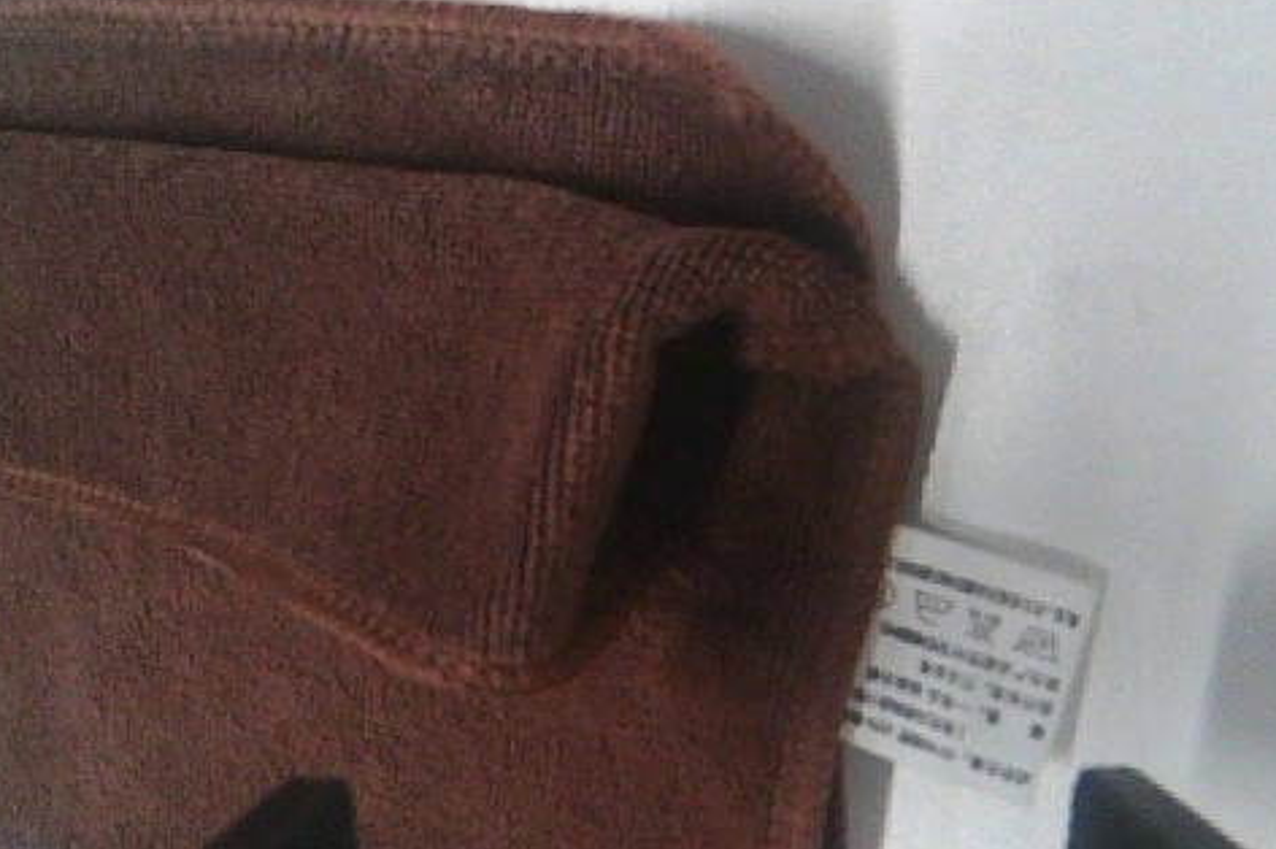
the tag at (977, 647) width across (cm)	2
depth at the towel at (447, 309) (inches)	6
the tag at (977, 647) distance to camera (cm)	15
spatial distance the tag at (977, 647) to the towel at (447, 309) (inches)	3
